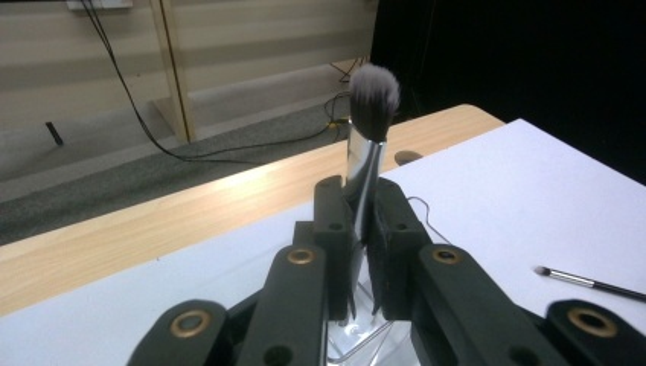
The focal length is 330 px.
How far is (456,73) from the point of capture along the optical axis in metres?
1.294

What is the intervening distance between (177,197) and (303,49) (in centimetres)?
136.0

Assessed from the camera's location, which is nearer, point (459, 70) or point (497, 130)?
point (497, 130)

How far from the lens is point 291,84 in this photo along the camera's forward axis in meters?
2.015

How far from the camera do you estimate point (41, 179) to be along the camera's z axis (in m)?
1.257

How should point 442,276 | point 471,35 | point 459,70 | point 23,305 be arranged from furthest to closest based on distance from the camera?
point 459,70, point 471,35, point 23,305, point 442,276

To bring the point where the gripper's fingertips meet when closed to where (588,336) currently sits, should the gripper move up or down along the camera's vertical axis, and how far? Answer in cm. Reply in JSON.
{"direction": "down", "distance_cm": 1.7}

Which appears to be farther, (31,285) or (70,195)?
(70,195)

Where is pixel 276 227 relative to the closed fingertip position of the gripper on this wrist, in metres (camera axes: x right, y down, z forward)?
(-0.058, 0.038, 0.226)

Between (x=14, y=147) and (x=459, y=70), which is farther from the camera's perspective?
(x=14, y=147)

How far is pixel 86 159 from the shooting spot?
1.358 m

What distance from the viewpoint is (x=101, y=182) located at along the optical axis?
4.204 ft

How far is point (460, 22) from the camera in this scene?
1200mm

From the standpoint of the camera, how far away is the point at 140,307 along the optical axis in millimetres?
264

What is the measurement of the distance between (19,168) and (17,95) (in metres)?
0.428

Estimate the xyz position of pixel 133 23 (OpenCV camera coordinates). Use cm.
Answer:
(-62.9, -52.7, 108.3)

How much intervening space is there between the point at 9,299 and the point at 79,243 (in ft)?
0.214

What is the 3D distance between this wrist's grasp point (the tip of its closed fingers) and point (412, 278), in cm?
4.2

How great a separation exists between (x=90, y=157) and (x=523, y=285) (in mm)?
1584

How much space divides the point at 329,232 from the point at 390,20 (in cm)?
136.0

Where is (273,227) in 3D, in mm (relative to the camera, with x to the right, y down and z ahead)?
(-51, 46, 339)

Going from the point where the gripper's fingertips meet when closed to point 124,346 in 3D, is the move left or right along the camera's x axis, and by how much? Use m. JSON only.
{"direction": "left", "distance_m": 0.156}

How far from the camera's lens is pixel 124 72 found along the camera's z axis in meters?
1.150

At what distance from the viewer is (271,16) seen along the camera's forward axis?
137.6 cm

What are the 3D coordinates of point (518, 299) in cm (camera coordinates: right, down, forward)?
(18.3, 10.9, 30.8)

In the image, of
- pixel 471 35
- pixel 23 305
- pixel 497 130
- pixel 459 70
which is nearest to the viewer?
pixel 23 305

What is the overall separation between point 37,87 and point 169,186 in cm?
50.8
